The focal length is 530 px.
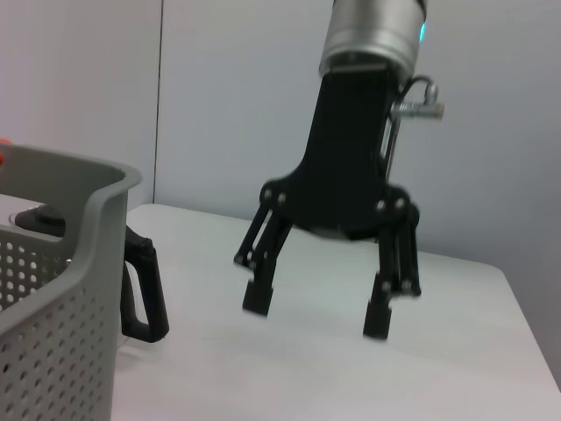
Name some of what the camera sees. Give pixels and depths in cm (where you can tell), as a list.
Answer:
- glass pot (144, 295)
- bin wall (53, 289): 25.0 cm

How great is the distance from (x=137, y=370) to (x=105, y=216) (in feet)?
0.715

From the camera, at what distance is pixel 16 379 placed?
9.47 inches

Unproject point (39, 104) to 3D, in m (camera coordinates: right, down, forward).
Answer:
(-0.270, -0.125, 0.621)

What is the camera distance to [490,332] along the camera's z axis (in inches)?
23.74

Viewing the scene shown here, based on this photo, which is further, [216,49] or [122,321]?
[216,49]

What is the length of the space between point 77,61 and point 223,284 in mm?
333

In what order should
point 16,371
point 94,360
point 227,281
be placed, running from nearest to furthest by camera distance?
point 16,371
point 94,360
point 227,281

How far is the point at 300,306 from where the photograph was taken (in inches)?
23.86

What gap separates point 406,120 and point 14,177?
0.590m

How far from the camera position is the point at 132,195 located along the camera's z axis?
86.7cm

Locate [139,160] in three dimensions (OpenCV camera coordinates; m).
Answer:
(-0.218, -0.087, 0.865)

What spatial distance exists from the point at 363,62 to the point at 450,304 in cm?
43.4

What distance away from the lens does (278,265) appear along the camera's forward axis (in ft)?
2.342

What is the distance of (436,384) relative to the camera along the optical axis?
0.493 metres

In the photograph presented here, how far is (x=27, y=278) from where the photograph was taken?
38.6 centimetres

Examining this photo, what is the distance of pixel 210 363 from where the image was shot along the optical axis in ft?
1.577

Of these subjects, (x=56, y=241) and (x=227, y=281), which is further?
(x=227, y=281)
